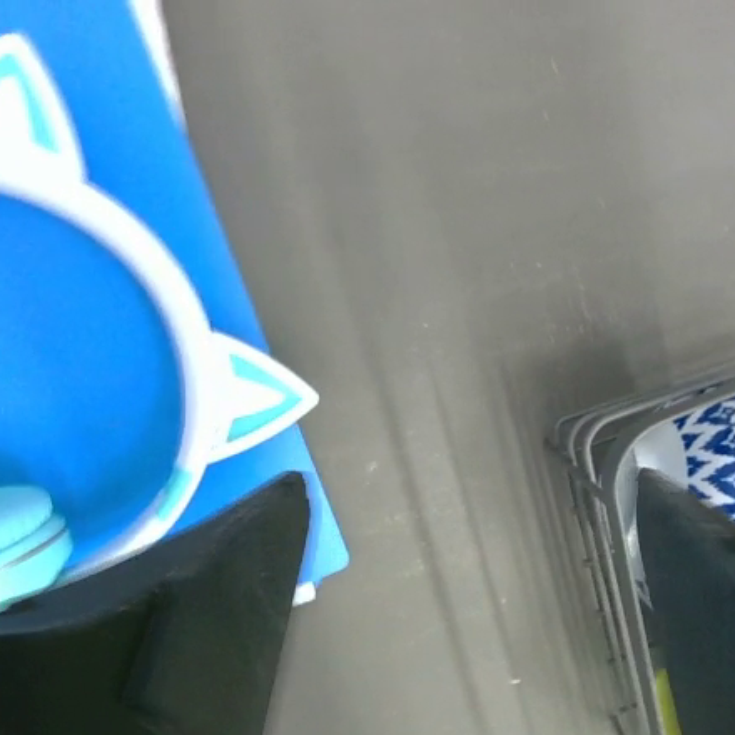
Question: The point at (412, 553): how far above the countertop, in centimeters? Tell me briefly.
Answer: Its height is 0.0 cm.

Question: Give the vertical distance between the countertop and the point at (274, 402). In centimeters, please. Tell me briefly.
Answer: It's 2.6 cm up.

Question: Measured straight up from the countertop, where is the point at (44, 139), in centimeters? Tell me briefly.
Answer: It's 3.3 cm up.

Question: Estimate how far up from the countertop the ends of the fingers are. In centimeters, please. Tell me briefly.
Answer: The drop is 17.2 cm.

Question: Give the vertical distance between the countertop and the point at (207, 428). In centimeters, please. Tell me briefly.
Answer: It's 3.3 cm up.

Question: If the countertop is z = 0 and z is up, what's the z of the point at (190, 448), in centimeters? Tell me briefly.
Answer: Its height is 3.4 cm.

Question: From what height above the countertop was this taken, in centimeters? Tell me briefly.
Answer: The camera is at 31.1 cm.

